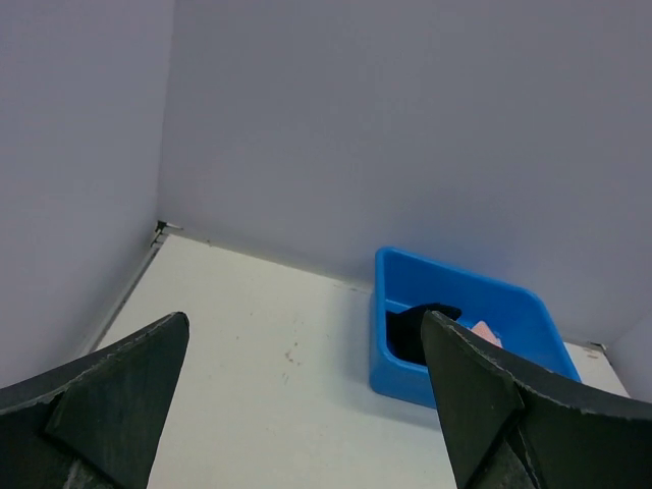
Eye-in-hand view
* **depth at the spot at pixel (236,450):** 0.561m
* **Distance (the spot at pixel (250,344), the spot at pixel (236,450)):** 0.185m
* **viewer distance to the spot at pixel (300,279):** 0.871m
